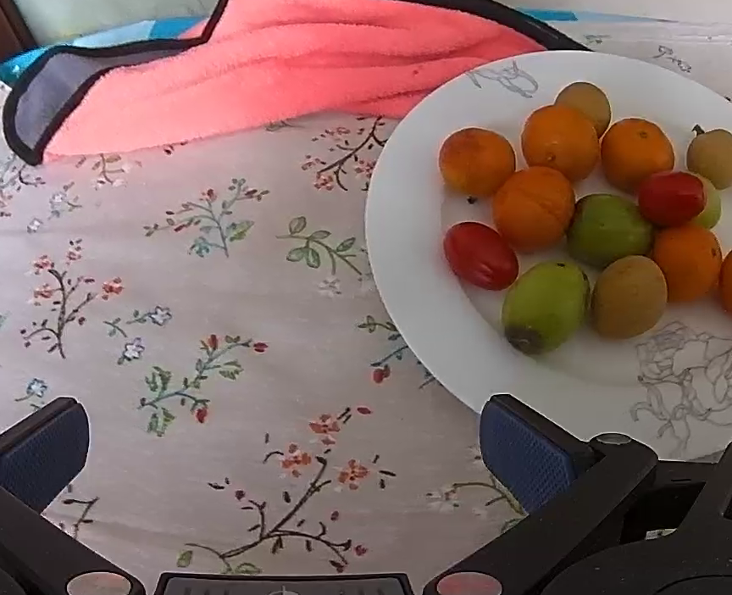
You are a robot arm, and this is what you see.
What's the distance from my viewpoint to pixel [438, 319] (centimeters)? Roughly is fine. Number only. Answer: 23
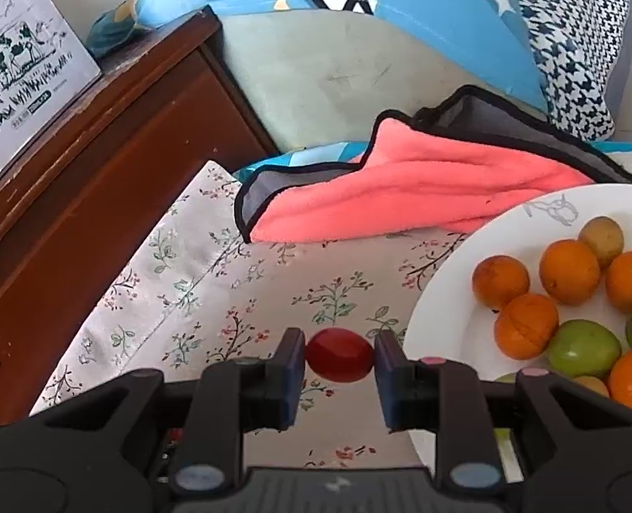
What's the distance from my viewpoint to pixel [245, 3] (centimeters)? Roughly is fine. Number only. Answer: 39
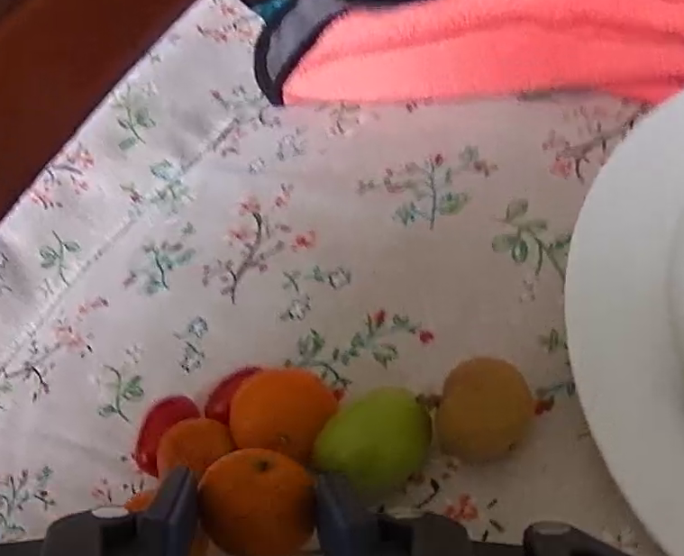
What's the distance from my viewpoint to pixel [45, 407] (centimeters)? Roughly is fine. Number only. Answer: 28
